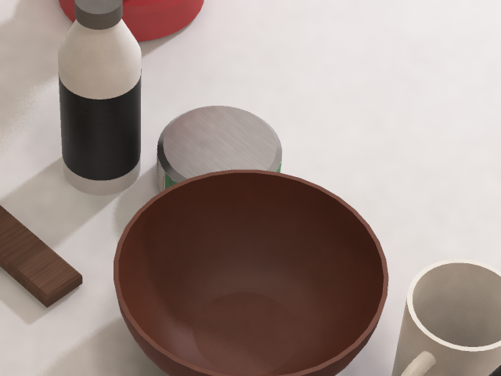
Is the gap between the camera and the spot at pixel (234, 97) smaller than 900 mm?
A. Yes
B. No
B

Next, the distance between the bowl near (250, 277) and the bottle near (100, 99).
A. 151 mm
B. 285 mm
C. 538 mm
A

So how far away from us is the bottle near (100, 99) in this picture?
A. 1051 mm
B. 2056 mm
A

